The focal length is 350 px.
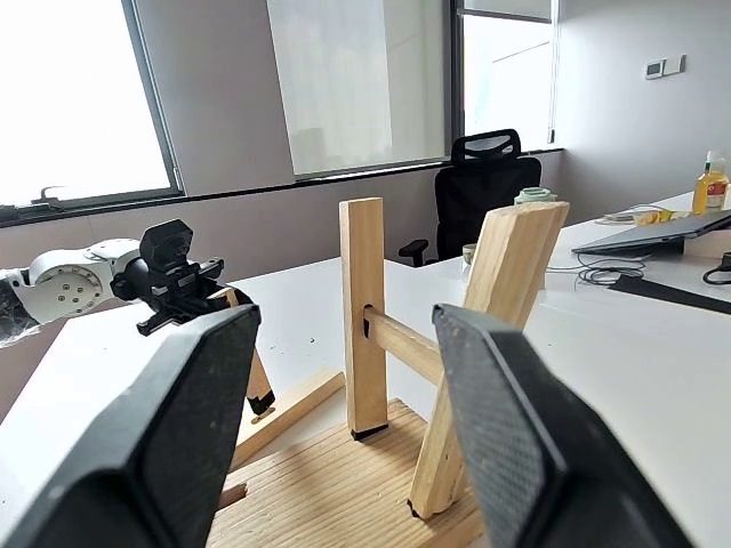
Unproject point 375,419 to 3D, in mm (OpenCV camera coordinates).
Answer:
(18, 117, 322)

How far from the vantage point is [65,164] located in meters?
1.29

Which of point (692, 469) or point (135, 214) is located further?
point (135, 214)

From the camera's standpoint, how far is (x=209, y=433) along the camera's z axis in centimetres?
7.5

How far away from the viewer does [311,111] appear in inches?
63.74

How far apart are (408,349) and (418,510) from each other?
11.0 cm

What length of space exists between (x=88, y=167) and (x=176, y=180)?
312 mm

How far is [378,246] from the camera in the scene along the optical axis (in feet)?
0.99

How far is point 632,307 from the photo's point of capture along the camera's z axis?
543 millimetres

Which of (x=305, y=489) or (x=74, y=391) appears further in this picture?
(x=74, y=391)

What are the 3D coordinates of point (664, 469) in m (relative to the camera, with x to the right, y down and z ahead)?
(0.248, 0.141, 0.276)

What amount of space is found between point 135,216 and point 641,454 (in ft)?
4.96

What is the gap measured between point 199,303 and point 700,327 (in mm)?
633

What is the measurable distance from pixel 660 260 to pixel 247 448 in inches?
33.62

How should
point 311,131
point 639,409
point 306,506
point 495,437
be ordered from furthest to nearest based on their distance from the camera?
point 311,131, point 639,409, point 306,506, point 495,437

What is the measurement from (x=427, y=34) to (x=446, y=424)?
215.7 centimetres

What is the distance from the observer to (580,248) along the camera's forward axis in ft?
2.68

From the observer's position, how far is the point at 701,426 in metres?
0.31

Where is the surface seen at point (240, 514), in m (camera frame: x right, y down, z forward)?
(-0.087, 0.167, 0.264)

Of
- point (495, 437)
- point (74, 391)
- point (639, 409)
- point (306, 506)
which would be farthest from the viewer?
point (74, 391)

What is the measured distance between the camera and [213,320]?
85 mm

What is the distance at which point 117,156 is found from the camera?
4.449 feet
